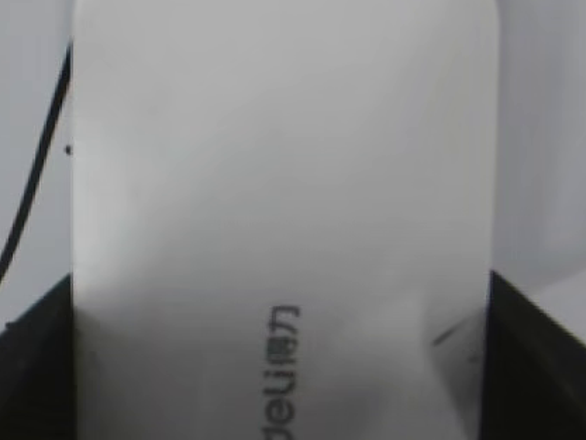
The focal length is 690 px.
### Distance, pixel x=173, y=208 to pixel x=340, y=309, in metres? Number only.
0.028

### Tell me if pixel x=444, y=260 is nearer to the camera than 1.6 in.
nope

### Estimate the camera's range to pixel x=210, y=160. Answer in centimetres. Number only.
9.8

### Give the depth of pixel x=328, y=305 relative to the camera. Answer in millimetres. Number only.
101

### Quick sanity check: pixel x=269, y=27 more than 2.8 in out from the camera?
yep

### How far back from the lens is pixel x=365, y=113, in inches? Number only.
3.9

